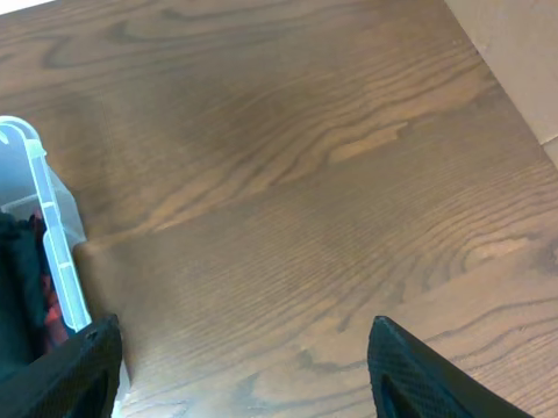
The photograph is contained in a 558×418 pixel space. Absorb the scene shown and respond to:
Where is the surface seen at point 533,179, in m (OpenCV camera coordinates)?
(0.322, -0.038, 0.509)

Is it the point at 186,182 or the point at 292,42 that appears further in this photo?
the point at 292,42

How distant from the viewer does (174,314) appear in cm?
39.6

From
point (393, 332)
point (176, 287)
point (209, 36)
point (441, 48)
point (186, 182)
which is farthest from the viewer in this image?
point (441, 48)

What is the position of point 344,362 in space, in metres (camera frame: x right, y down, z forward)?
(0.069, 0.165, 0.410)

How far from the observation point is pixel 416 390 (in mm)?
74

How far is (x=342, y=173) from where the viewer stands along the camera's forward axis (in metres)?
0.47

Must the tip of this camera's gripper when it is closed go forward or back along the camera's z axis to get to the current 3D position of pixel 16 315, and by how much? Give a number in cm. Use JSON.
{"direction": "forward", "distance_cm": 19.5}

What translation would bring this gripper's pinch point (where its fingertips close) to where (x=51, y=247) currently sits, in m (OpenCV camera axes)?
(-0.172, -0.003, 0.190)

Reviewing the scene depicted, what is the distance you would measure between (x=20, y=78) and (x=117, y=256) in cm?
26.2

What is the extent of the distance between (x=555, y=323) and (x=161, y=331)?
44.6 centimetres

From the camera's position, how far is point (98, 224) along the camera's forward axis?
408 millimetres

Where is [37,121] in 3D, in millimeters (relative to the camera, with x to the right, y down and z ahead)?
(-292, -107, 429)

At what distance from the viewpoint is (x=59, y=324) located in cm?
32.9

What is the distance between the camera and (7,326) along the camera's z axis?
0.28 m

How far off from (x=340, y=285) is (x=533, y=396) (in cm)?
23.8

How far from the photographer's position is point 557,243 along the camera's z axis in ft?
1.61

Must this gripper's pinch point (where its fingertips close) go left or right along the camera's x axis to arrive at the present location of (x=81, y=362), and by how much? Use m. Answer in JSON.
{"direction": "left", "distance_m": 0.029}

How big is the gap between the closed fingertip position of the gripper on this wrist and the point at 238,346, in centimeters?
32.5

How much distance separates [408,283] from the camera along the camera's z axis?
1.460ft

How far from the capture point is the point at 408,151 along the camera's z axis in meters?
0.49

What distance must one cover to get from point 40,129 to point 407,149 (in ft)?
1.49

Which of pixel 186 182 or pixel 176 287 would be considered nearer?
pixel 176 287

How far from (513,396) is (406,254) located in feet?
0.60

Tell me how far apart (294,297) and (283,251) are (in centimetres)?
5.3

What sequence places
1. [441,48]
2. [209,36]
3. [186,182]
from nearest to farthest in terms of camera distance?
[186,182]
[209,36]
[441,48]
